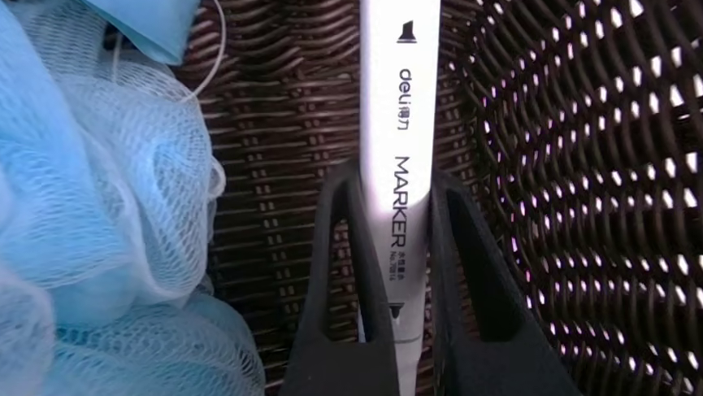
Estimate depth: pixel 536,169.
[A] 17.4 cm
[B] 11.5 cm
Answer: [A] 17.4 cm
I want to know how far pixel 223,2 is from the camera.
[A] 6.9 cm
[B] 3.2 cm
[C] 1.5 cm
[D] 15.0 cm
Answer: [D] 15.0 cm
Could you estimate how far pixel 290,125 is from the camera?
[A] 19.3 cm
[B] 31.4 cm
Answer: [A] 19.3 cm
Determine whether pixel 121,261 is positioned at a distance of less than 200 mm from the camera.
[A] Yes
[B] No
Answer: [A] Yes
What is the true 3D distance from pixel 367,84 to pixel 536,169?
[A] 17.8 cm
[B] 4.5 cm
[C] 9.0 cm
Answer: [C] 9.0 cm
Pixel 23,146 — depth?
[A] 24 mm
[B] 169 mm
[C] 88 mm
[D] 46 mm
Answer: [C] 88 mm
